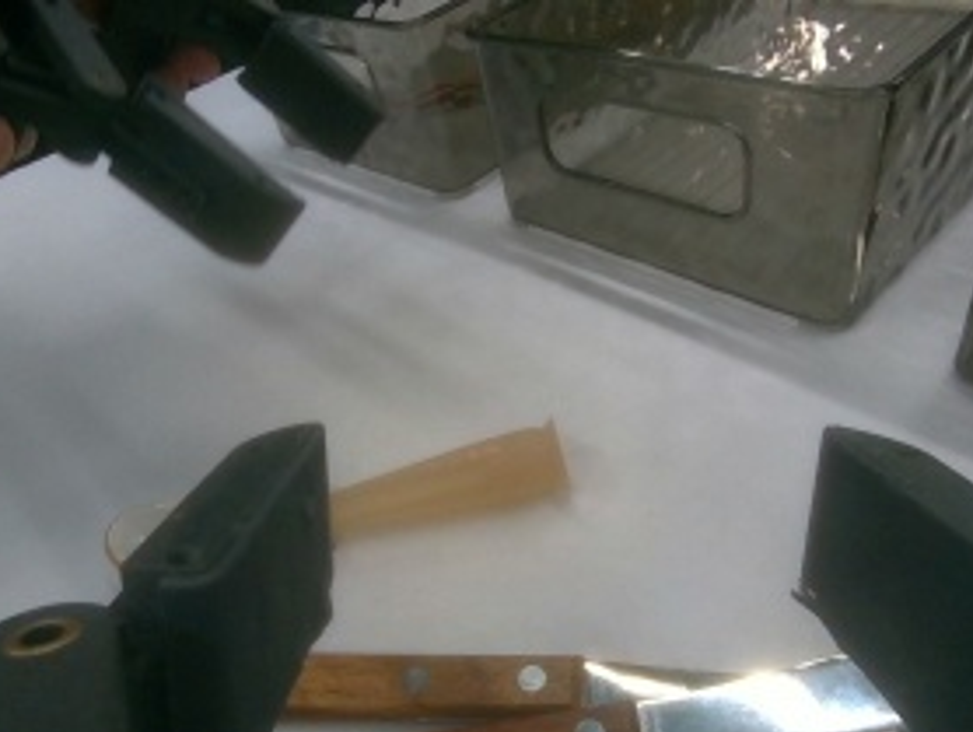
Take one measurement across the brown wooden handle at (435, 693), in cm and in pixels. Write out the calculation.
Actual size: about 1.3 cm
Edges: (435, 656), (435, 716)
Size in the image = 716 - 656 = 60 px
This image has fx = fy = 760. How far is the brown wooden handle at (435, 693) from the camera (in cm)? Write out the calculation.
Depth = focal length * actual size / size in the image = 760 * 1.3 / 60 = 16.5 cm
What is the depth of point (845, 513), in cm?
9.1
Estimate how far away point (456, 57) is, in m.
0.307
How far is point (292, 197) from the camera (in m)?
0.176
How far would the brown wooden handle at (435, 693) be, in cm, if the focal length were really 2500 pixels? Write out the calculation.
Depth = focal length * actual size / size in the image = 2500 * 1.3 / 60 = 54.2 cm
